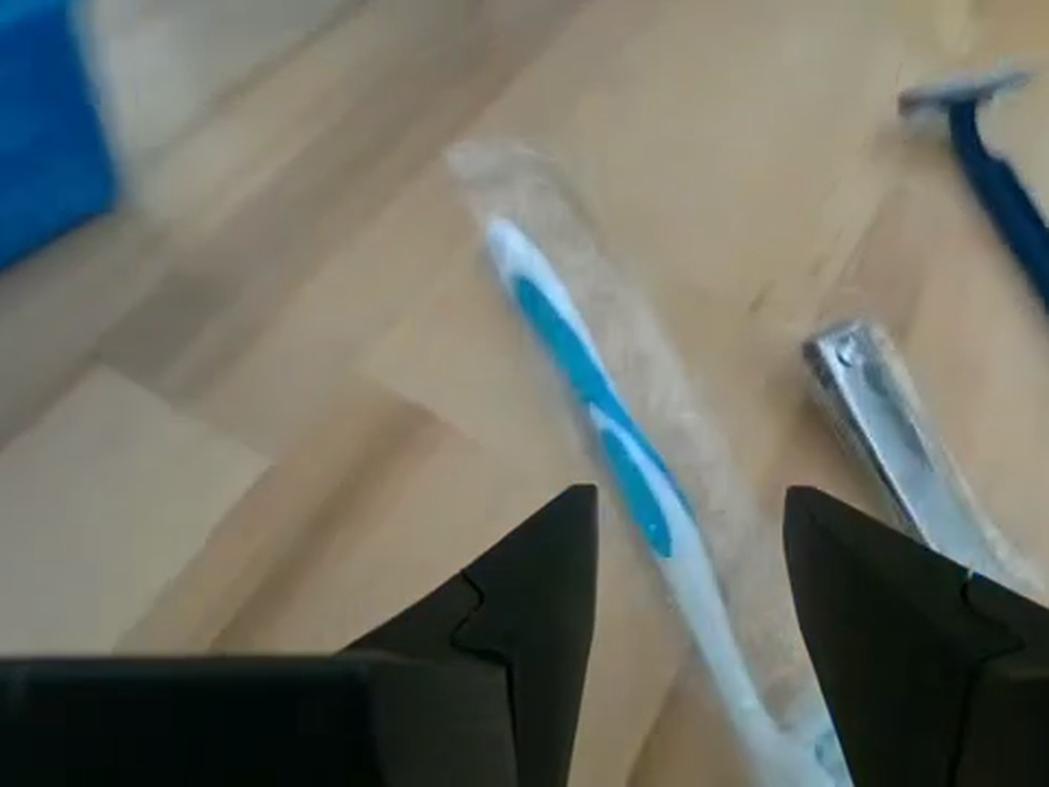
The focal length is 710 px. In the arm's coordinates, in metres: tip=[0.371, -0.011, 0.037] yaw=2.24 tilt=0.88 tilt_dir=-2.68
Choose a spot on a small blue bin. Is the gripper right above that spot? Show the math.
Small blue bin: at (20, 165)
Going straight down, the gripper lands at: (629, 595)
Error right in the picture ≈ -0.123 m
Error up in the picture ≈ 0.067 m
Picture right, in the arm's axes = (cos(yaw), sin(yaw)) = (cos(2.24), sin(2.24)) = (-0.620, 0.784)
Picture up, in the arm's axes = (-sin(yaw), cos(yaw)) = (-0.784, -0.620)
Move = error right × picture right + error up × picture up = -0.123 × (-0.620, 0.784) + 0.067 × (-0.784, -0.620) = (0.024, -0.138) m
Goal = tip + move = (0.371, -0.011) + (0.024, -0.138) = (0.395, -0.149) m
Length of the move = √(0.024² + (-0.138)²) = 0.140 m
Lined up (within 0.02 m)? 0.140 ≥ 0.02, so no
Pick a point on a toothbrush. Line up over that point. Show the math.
Toothbrush: at (641, 492)
Going straight down, the gripper lands at: (629, 595)
Error right in the picture ≈ 0.001 m
Error up in the picture ≈ 0.020 m
Picture right, in the arm's axes = (cos(yaw), sin(yaw)) = (cos(2.24), sin(2.24)) = (-0.620, 0.784)
Picture up, in the arm's axes = (-sin(yaw), cos(yaw)) = (-0.784, -0.620)
Move = error right × picture right + error up × picture up = 0.001 × (-0.620, 0.784) + 0.020 × (-0.784, -0.620) = (-0.016, -0.012) m
Goal = tip + move = (0.371, -0.011) + (-0.016, -0.012) = (0.355, -0.023) m
Length of the move = √((-0.016)² + (-0.012)²) = 0.02000 m
Lined up to begin with (within 0.02 m)? 0.02000 ≥ 0.02, so no
